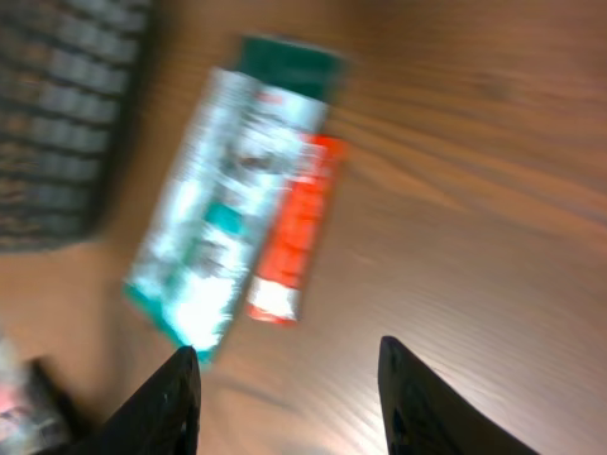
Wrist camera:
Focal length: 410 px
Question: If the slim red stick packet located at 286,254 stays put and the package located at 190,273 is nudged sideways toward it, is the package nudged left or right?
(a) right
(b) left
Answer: (a)

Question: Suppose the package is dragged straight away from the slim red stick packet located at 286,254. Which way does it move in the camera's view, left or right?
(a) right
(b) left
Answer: (b)

